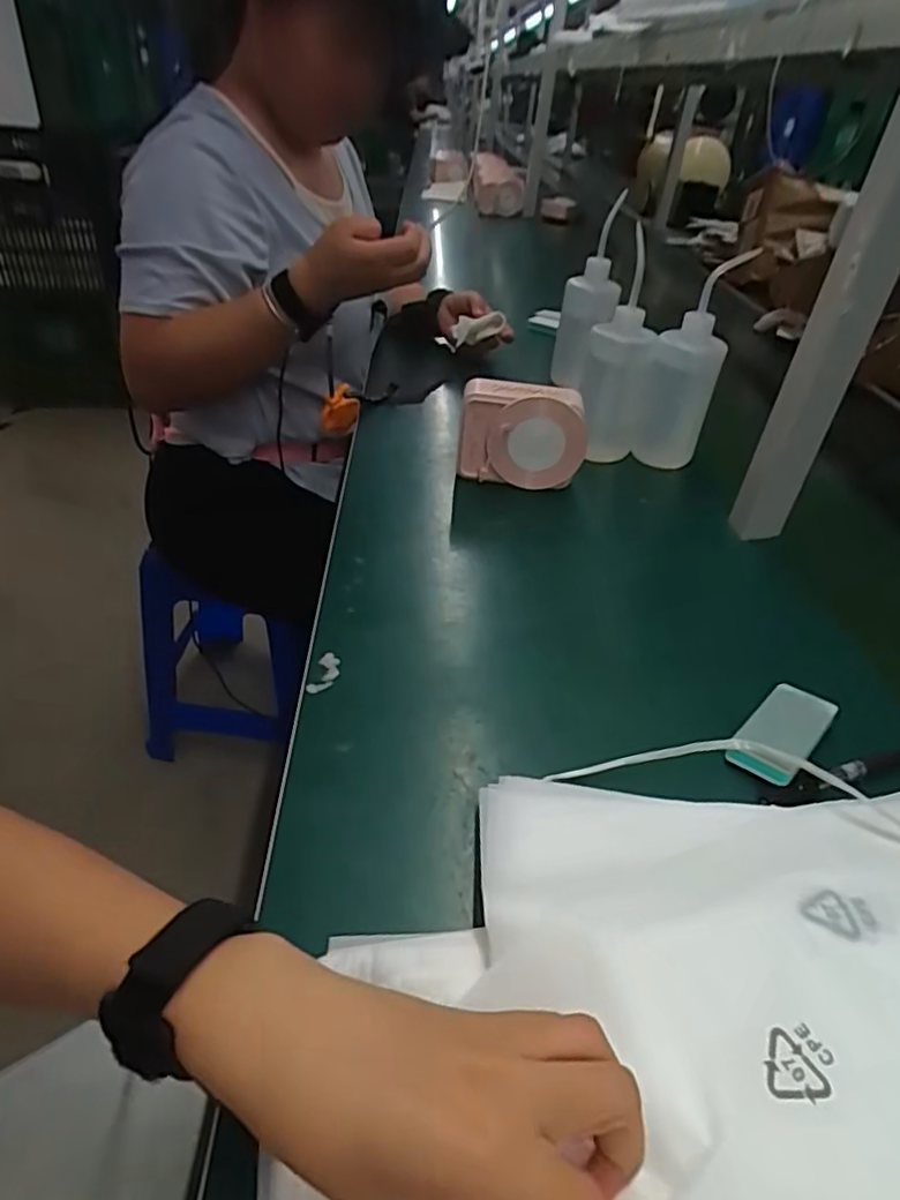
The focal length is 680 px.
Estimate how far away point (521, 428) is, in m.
0.706
